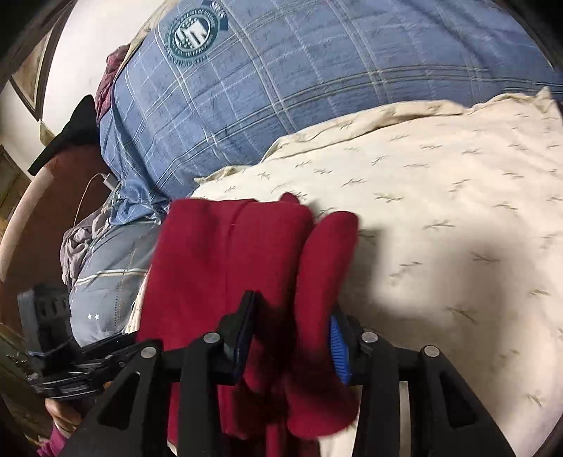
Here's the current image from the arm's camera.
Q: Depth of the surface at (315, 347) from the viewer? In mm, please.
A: Roughly 94 mm.
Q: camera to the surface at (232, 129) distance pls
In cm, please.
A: Roughly 33.9 cm.
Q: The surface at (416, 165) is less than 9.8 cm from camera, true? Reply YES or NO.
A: NO.
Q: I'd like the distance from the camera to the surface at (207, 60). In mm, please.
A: Roughly 271 mm.
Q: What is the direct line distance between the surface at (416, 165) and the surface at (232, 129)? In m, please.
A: Roughly 0.299 m.
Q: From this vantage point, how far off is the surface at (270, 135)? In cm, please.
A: Roughly 32.5 cm.
